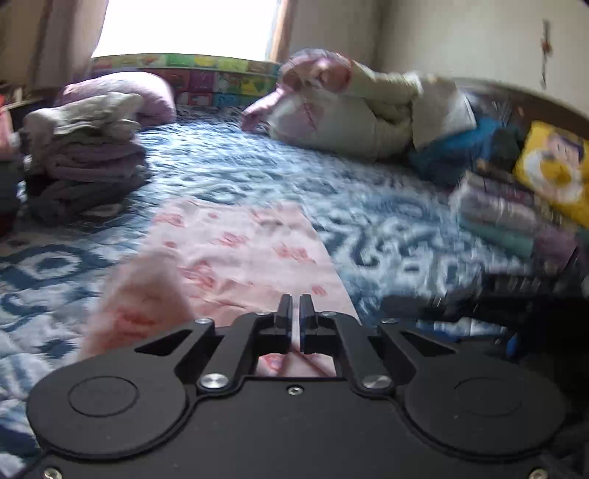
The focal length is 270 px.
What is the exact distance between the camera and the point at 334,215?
0.475 metres

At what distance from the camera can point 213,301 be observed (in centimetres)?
23.2

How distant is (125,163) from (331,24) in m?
1.897

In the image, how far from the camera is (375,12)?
156.3 cm

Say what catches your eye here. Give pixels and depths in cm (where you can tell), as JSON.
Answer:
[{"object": "blue patterned quilt", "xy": [257, 173], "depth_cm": 60.0}, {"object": "yellow cushion", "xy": [552, 173]}, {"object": "purple pillow", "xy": [153, 97], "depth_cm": 99.4}]

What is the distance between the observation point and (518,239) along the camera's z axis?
0.456 meters

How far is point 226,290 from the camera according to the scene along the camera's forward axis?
251 millimetres

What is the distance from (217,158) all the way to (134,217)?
1.293 feet

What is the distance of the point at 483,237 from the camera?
51.3cm

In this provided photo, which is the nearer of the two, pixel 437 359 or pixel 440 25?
pixel 437 359

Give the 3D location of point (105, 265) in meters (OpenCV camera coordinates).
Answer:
(-0.202, 0.029, 0.241)

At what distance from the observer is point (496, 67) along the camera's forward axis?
0.920m

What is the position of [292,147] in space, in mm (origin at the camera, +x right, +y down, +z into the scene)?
(-11, -334, 983)

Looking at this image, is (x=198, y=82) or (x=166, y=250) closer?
(x=166, y=250)

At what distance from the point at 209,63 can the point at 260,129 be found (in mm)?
682

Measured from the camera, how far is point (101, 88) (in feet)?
2.857

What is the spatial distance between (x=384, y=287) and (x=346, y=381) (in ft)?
0.875

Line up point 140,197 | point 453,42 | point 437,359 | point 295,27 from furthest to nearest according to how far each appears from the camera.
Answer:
1. point 295,27
2. point 453,42
3. point 140,197
4. point 437,359
